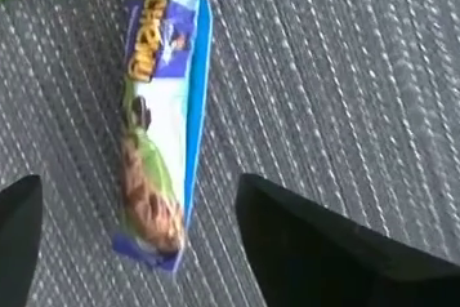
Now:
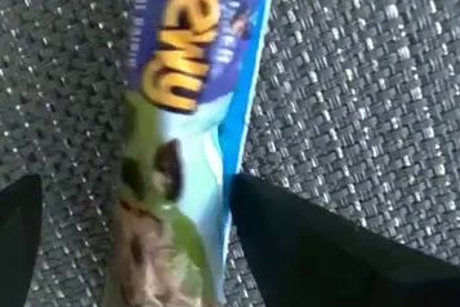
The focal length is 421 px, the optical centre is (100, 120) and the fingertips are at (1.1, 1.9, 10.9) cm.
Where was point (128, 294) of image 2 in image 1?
[125, 190]
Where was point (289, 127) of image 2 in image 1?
[232, 107]
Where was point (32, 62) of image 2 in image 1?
[85, 68]
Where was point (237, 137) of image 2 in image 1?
[199, 110]
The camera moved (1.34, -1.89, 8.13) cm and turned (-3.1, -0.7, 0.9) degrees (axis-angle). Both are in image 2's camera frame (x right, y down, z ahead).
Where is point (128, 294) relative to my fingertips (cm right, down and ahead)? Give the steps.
Match in image 1: (125, 190)
Lens distortion: small
Without the rotation = (125, 190) rotated by (3.1, 0.7, -0.9) degrees = (131, 166)
Parallax in y = 166 − 294 = -128 px
Pixels from centre = 166 − 120 = 46 px
Depth = (focal length × move down − pixels from centre × move ahead) ÷ parallax = (421 × (-1.89) − 46 × 8.13) ÷ (-128) = (-795.69 − 373.98) ÷ (-128) = -1169.67 ÷ (-128) = 9.1 cm
Right of the camera = (x − centre x) × depth ÷ focal length = (128 − 100) × 9.1 ÷ 421 = 0.6 cm
Down from the camera = (y − centre y) × depth ÷ focal length = (294 − 120) × 9.1 ÷ 421 = 3.8 cm
Offset = (right, down, depth) − fingertips = (0.6, 3.8, 9.1) − (1.1, 1.9, 10.9) = (-0.5, 1.9, -1.8) cm
Would closing now pinch that exact spot? maybe
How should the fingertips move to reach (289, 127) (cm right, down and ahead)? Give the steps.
Match in image 1: (232, 107)
Lens distortion: small
Without the rotation = (232, 107) rotated by (3.1, 0.7, -0.9) degrees = (238, 82)
Parallax in x = 238 − 289 = -51 px
Pixels from centre = 238 − 100 = 138 px
Depth = (focal length × move right − pixels from centre × move ahead) ÷ parallax = (421 × 1.34 − 138 × 8.13) ÷ (-51) = (564.14 − 1121.94) ÷ (-51) = -557.8 ÷ (-51) = 10.9 cm
Right of the camera = (x − centre x) × depth ÷ focal length = (289 − 100) × 10.9 ÷ 421 = 4.9 cm
Down from the camera = (y − centre y) × depth ÷ focal length = (127 − 120) × 10.9 ÷ 421 = 0.2 cm
Offset = (right, down, depth) − fingertips = (4.9, 0.2, 10.9) − (1.1, 1.9, 10.9) = (3.8, -1.7, 0.0) cm
Would closing now pinch that exact spot? maybe
